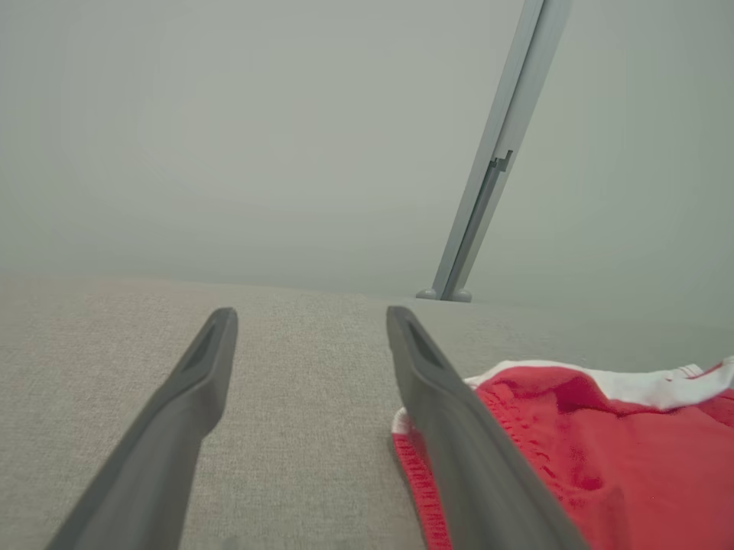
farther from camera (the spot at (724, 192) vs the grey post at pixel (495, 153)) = The spot at (724, 192)
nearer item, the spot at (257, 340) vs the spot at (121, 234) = The spot at (257, 340)
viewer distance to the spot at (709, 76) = 26.0 in
